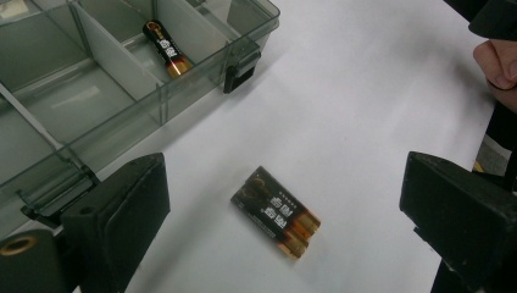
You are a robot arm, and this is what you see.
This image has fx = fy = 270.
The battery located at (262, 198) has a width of 26 millimeters.
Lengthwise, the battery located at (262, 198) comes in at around 48 millimeters.
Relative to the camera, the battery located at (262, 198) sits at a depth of 149 millimeters.
